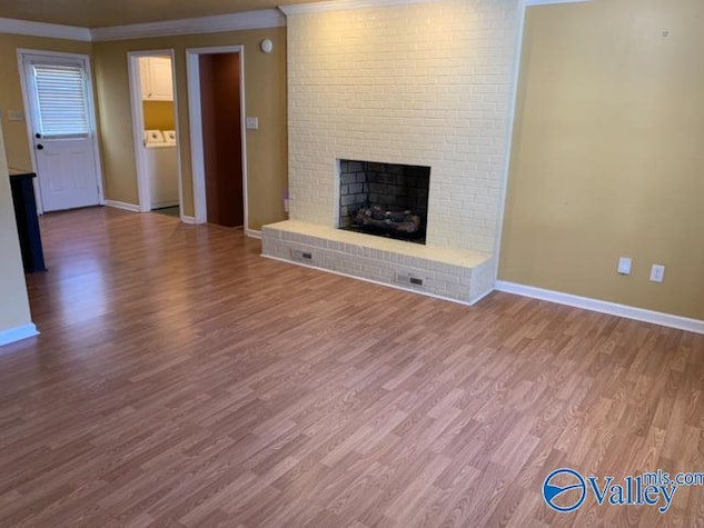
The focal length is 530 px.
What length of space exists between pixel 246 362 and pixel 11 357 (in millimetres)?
1316

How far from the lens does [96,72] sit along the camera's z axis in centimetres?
683

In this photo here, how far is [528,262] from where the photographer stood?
4085 millimetres

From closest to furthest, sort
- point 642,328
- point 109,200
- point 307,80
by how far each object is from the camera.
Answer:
point 642,328, point 307,80, point 109,200

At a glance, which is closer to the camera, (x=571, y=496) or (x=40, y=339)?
(x=571, y=496)

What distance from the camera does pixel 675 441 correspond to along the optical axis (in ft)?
7.69

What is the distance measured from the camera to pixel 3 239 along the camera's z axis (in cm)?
303

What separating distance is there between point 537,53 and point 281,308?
2568 mm

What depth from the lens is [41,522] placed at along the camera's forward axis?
5.89 feet

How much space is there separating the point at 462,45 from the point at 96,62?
201 inches

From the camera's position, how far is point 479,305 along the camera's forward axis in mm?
3940

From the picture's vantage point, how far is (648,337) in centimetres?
344

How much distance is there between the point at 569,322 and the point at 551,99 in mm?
1585

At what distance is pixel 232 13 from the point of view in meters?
5.19

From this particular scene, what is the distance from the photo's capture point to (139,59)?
22.2 feet

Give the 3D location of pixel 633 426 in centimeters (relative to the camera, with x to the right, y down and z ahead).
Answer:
(131, 76, 245)

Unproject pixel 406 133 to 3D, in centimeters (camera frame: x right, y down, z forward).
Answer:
(45, -107, 434)

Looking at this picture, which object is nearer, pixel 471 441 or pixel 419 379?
pixel 471 441

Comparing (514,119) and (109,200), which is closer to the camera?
(514,119)

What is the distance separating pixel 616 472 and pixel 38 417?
2522 mm

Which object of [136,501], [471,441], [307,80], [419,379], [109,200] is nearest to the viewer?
[136,501]

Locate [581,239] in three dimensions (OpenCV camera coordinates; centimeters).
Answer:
(167, -18, 383)

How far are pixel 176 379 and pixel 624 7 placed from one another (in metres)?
3.56
